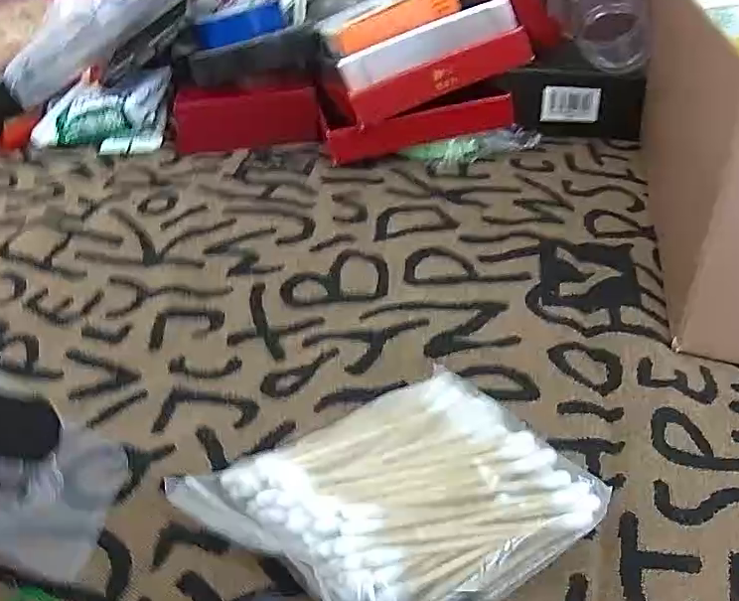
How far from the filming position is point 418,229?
34.6cm

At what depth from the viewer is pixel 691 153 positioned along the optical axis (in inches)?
11.26

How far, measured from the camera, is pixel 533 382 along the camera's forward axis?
26.0cm

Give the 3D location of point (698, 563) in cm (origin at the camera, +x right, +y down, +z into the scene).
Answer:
(9.7, 7.4, 19.1)

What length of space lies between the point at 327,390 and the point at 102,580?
0.10m

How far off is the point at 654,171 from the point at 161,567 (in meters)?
0.32

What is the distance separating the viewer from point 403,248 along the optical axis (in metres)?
0.33

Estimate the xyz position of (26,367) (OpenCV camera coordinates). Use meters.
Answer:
(-0.132, 0.022, 0.264)

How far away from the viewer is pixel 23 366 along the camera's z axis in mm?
265

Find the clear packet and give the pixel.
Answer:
[44,501]

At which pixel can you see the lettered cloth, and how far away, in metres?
[451, 262], 0.324 metres

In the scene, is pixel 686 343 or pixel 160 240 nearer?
pixel 686 343

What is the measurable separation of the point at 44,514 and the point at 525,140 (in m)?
0.31

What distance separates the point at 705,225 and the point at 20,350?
26.6 cm

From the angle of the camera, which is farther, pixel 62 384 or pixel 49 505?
pixel 62 384

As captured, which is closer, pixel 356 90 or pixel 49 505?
pixel 49 505

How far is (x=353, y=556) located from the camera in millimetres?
148

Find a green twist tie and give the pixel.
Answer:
(35, 595)

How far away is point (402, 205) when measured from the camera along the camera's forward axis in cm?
36.5

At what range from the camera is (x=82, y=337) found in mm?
280
